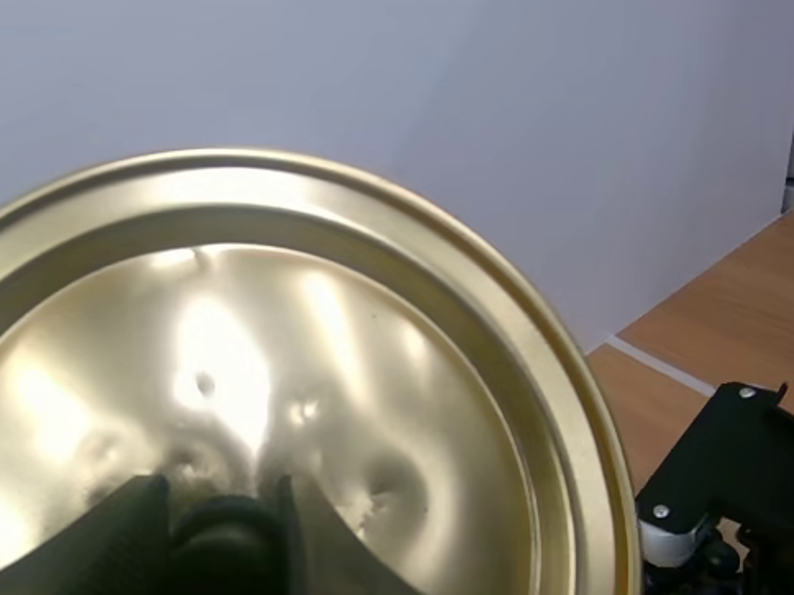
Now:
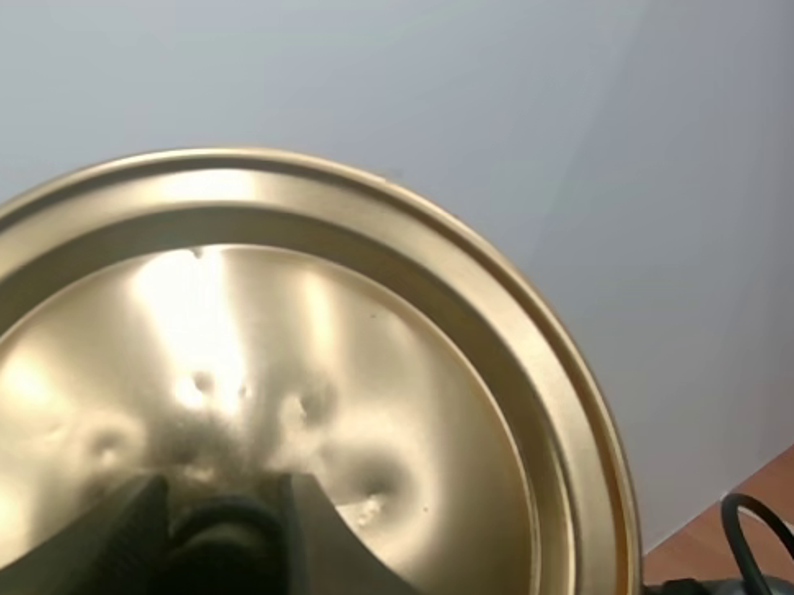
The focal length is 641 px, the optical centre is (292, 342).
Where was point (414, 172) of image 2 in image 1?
out of view
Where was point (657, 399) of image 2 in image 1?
[565, 234]
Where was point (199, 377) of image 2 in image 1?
moved
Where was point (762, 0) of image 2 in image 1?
out of view
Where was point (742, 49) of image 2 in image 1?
out of view
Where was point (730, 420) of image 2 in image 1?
[629, 262]
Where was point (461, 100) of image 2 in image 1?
out of view
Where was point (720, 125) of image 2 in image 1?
out of view
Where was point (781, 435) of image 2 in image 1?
[670, 280]
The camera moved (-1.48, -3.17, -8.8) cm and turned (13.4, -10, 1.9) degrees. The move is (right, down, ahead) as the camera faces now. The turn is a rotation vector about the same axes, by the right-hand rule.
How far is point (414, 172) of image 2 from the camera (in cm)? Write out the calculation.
Match in image 1: out of view, so can't triangulate
Depth by eye ≈ 46.7 cm
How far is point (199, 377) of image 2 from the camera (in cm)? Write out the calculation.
Match in image 1: it moved, so can't triangulate
Depth by eye ≈ 14.4 cm
